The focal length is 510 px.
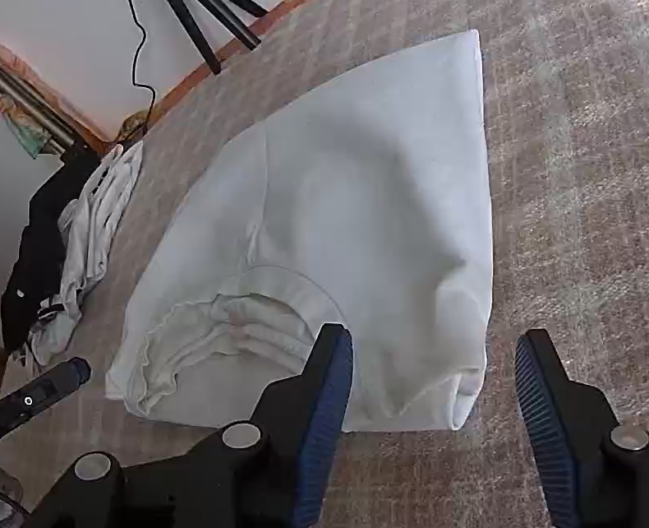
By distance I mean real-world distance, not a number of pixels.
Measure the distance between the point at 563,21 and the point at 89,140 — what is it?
751 mm

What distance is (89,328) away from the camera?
1.586 ft

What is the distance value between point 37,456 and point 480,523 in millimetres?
522

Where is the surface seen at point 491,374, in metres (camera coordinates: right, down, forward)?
(0.057, 0.040, 0.169)

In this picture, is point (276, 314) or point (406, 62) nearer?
point (276, 314)

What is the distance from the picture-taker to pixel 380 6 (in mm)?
360

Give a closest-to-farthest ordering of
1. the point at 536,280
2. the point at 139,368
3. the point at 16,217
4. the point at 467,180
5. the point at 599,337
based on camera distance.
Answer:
the point at 599,337, the point at 536,280, the point at 467,180, the point at 139,368, the point at 16,217

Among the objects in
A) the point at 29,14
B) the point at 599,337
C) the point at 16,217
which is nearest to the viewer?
the point at 599,337

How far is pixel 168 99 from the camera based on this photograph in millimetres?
687

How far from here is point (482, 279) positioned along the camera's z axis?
17.8cm

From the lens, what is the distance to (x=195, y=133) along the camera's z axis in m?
0.50

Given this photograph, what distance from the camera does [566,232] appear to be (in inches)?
6.74

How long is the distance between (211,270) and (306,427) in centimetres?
21.1

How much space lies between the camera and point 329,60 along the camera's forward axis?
0.37 m

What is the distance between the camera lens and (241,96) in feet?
1.51

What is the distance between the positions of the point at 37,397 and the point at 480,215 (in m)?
0.28

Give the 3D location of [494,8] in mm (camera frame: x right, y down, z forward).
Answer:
(97, -153, 263)

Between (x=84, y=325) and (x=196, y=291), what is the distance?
28.9 cm

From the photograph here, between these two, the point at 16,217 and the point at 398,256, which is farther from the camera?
the point at 16,217

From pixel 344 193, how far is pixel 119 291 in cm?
31.2

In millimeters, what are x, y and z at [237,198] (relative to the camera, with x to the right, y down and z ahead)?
(-52, -37, 295)

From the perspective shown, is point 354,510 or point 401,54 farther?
point 401,54

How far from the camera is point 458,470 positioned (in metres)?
0.16
